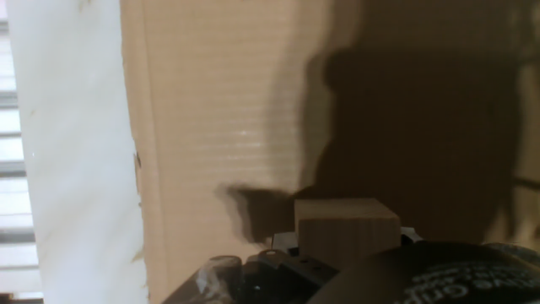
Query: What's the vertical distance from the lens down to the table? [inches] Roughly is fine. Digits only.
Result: 10
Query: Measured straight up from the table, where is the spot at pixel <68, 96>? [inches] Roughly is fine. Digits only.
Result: 0
